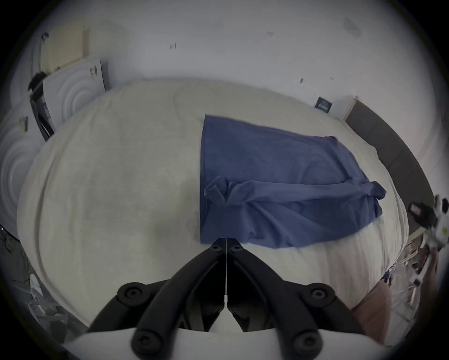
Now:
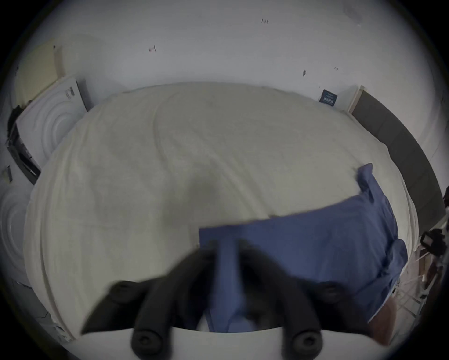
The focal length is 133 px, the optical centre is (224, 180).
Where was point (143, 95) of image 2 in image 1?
[159, 82]
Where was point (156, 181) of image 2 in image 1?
[164, 125]
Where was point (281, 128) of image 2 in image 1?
[267, 112]
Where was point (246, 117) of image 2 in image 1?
[239, 102]
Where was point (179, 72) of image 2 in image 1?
[191, 69]
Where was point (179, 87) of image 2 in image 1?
[189, 80]
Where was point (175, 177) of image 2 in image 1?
[178, 124]
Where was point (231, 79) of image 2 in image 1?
[235, 80]
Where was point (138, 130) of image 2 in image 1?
[154, 100]
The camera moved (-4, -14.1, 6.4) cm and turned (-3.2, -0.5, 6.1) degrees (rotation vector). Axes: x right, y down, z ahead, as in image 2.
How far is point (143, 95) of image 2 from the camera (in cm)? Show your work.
Same point in image 1: (159, 82)
Lens distortion: too large to triangulate
Depth ≈ 45.6 cm
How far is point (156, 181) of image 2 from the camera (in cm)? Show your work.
Same point in image 1: (164, 125)
Lens distortion: too large to triangulate
Depth ≈ 22.6 cm
